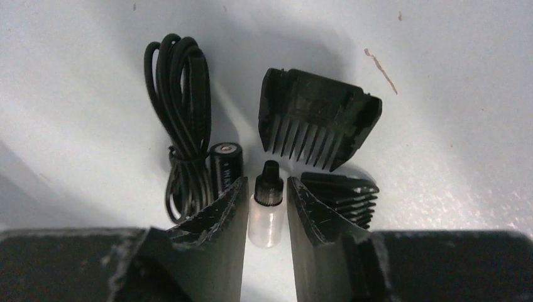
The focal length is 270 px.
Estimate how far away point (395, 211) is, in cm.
15.4
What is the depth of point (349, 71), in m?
0.127
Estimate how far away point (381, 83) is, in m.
0.126
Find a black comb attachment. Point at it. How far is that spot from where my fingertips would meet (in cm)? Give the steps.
Where the fingertips would meet: pixel (267, 183), depth ≈ 14.9 cm
Black comb attachment: pixel (318, 113), depth ≈ 12.4 cm
Ahead = object depth - fingertip depth = 12.4 - 14.9 = -2.5 cm
Right of the fingertips ≈ 2.3 cm
Down from the fingertips ≈ -3.5 cm
Distance = √(ahead² + right² + down²) = √((-2.5)² + 2.3² + (-3.5)²) = 4.9 cm
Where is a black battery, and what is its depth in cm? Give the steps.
Position in the image: (226, 160)
Edges: (210, 171), (242, 169)
Size in the image = √((242 - 210)² + (171 - 169)²) = 32 px
Actual size ≈ 1.7 cm
Depth = focal length × actual size / size in the image = 270 × 1.7 / 32 = 14.3 cm
